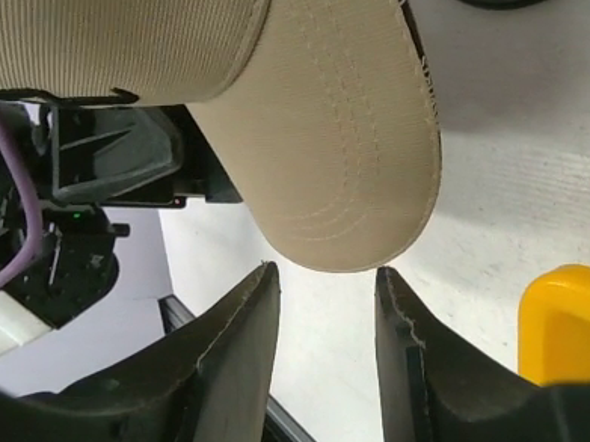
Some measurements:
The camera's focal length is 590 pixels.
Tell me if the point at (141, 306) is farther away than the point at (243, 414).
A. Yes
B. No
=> A.
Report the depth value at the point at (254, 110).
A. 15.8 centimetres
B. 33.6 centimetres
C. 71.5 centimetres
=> A.
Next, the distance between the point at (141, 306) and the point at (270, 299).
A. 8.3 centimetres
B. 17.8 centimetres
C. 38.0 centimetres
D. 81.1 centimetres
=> D.
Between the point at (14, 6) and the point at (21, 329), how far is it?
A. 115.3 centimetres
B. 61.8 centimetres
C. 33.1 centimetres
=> C.
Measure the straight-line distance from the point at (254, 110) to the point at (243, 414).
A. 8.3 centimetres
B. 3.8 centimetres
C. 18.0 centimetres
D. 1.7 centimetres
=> A.
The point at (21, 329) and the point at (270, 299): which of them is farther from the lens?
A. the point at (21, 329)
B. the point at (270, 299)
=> A.
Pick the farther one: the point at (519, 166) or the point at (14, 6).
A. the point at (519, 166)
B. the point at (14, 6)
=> A.
